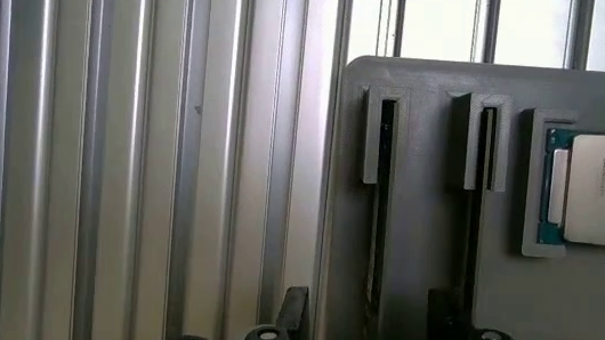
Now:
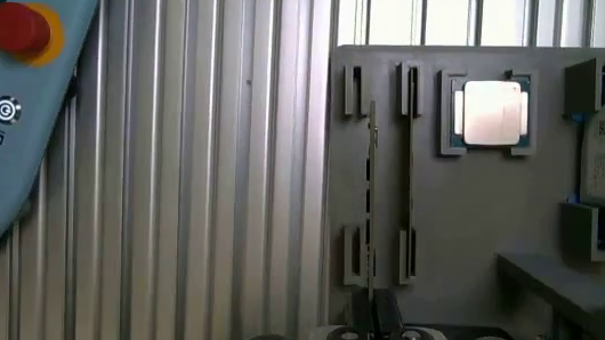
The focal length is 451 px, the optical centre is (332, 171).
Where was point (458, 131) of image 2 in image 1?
[554, 218]
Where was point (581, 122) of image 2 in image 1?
out of view
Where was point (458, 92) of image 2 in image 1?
[559, 152]
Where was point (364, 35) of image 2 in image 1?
[396, 41]
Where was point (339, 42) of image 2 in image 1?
[352, 51]
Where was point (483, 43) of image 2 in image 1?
[595, 66]
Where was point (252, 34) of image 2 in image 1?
[206, 29]
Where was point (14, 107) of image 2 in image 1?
out of view
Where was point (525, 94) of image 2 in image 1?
out of view
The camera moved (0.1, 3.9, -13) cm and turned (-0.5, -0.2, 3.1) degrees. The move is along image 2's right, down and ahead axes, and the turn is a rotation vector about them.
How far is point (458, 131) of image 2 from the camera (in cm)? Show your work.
Match in image 1: (554, 218)
Lens distortion: small
With the camera's turn undone = (554, 218) rotated by (0.5, 0.2, -3.1) degrees = (558, 202)
Disparity in x = 558 - 458 = 100 px
Pixels from centre = 558 - 332 = 226 px
Depth = (focal length * move right - pixels from centre * move ahead) / disparity = (451 * 0.1 - 226 * (-13)) / 100 = (45.1 - (-2938)) / 100 = 2983.1 / 100 = 29.8 cm
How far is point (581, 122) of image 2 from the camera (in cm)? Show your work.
Match in image 1: out of view, so can't triangulate
Depth by eye ≈ 31.2 cm
